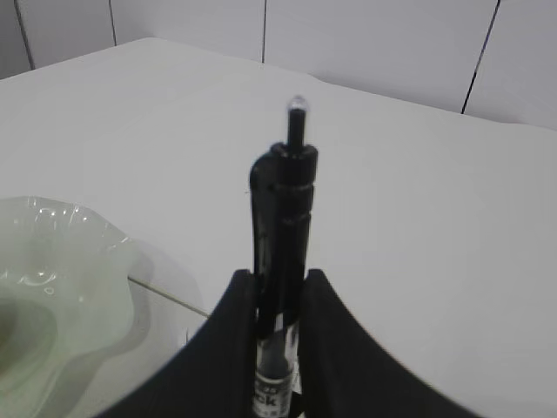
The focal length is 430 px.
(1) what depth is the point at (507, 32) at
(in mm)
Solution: 667mm from the camera.
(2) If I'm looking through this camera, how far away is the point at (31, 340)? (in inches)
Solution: 12.4in.
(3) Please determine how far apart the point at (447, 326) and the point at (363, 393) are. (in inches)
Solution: It comes to 12.9in.
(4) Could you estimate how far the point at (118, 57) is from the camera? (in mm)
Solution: Depth: 867mm.
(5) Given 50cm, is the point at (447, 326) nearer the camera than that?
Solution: yes
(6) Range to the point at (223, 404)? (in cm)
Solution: I'd say 6.2cm.
